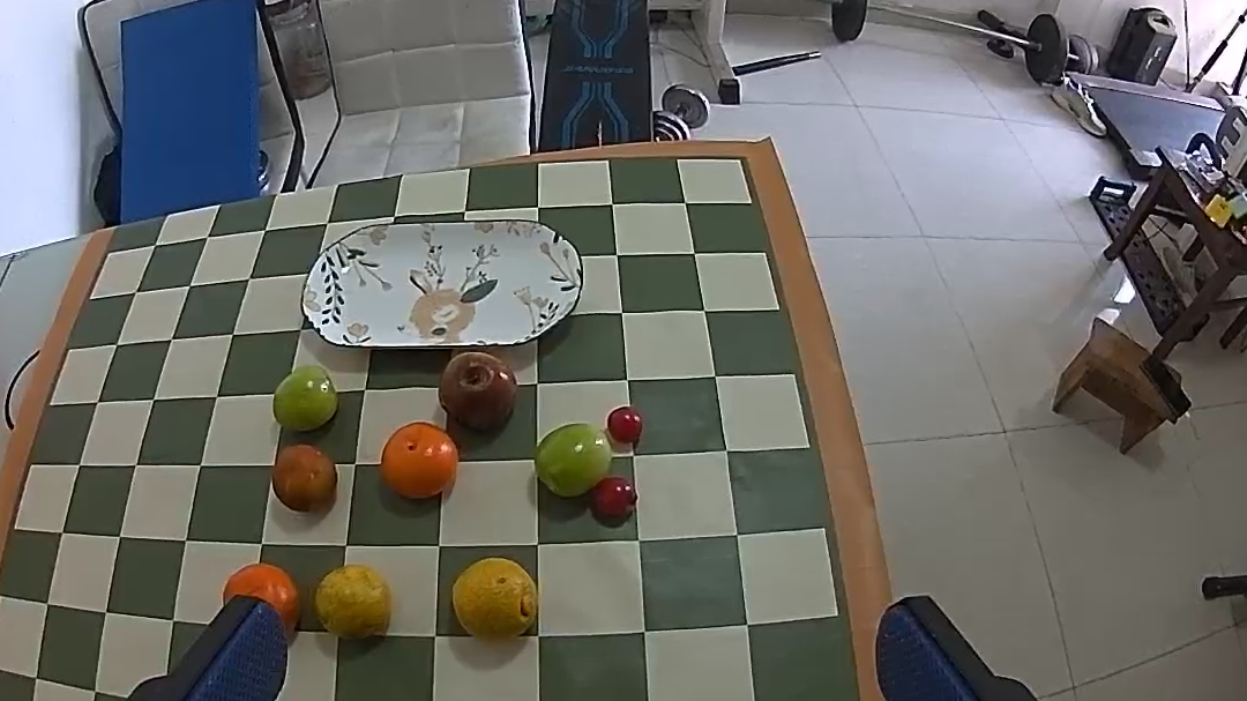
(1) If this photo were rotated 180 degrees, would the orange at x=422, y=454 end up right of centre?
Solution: Yes
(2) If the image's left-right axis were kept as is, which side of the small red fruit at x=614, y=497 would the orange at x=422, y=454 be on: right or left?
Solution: Left
